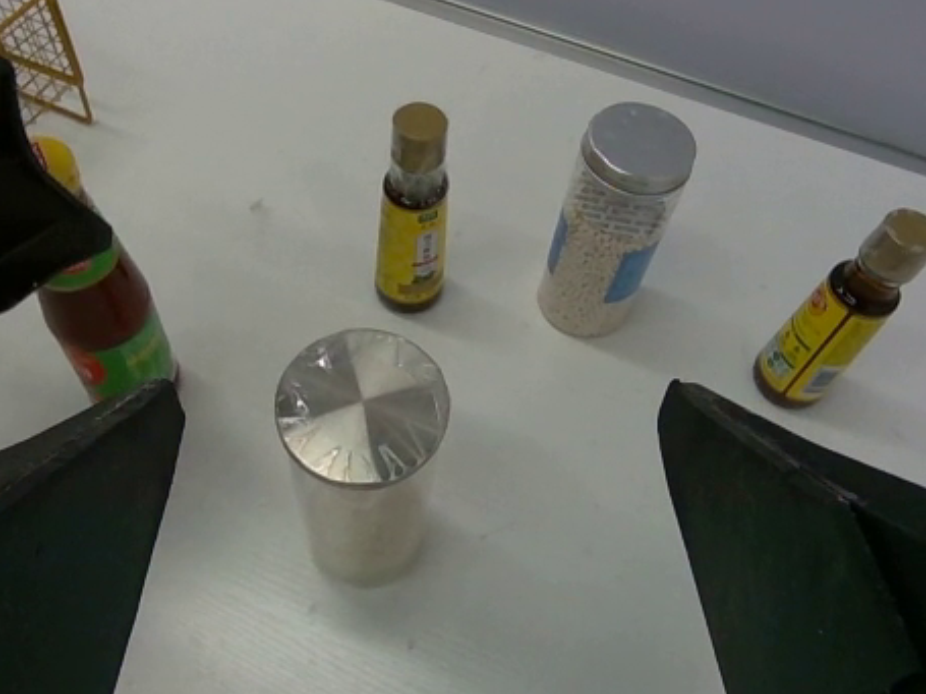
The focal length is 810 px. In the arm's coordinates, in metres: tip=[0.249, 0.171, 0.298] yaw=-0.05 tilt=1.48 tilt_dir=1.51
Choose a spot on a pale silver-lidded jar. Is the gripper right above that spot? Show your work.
Pale silver-lidded jar: pixel (361, 397)
Going straight down, the gripper lands at: (392, 682)
Offset right in the picture ≈ -0.015 m
Offset up in the picture ≈ 0.077 m
Picture right, in the arm's axes = (cos(yaw), sin(yaw)) = (cos(-0.05), sin(-0.05)) = (0.999, -0.050)
Picture up, in the arm's axes = (-sin(yaw), cos(yaw)) = (0.050, 0.999)
Move = offset right · picture right + offset up · picture up = -0.015 · (0.999, -0.050) + 0.077 · (0.050, 0.999) = (-0.011, 0.078) m
Target = tip + move = (0.249, 0.171) + (-0.011, 0.078) = (0.238, 0.249) m
Distance to move = √((-0.011)² + 0.078²) = 0.079 m
Lined up (within 0.02 m)? 0.079 ≥ 0.02, so no
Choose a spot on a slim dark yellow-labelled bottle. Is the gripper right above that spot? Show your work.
Slim dark yellow-labelled bottle: pixel (831, 328)
Going straight down, the gripper lands at: (392, 682)
Offset right in the picture ≈ 0.230 m
Offset up in the picture ≈ 0.160 m
Picture right, in the arm's axes = (cos(yaw), sin(yaw)) = (cos(-0.05), sin(-0.05)) = (0.999, -0.050)
Picture up, in the arm's axes = (-sin(yaw), cos(yaw)) = (0.050, 0.999)
Move = offset right · picture right + offset up · picture up = 0.230 · (0.999, -0.050) + 0.160 · (0.050, 0.999) = (0.238, 0.148) m
Target = tip + move = (0.249, 0.171) + (0.238, 0.148) = (0.487, 0.319) m
Distance to move = √(0.238² + 0.148²) = 0.280 m
Lined up (within 0.02 m)? 0.280 ≥ 0.02, so no
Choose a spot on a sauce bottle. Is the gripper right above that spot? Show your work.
Sauce bottle: pixel (98, 306)
Going straight down, the gripper lands at: (392, 682)
Offset right in the picture ≈ -0.141 m
Offset up in the picture ≈ 0.139 m
Picture right, in the arm's axes = (cos(yaw), sin(yaw)) = (cos(-0.05), sin(-0.05)) = (0.999, -0.050)
Picture up, in the arm's axes = (-sin(yaw), cos(yaw)) = (0.050, 0.999)
Move = offset right · picture right + offset up · picture up = -0.141 · (0.999, -0.050) + 0.139 · (0.050, 0.999) = (-0.134, 0.146) m
Target = tip + move = (0.249, 0.171) + (-0.134, 0.146) = (0.115, 0.317) m
Distance to move = √((-0.134)² + 0.146²) = 0.198 m
Lined up (within 0.02 m)? 0.198 ≥ 0.02, so no
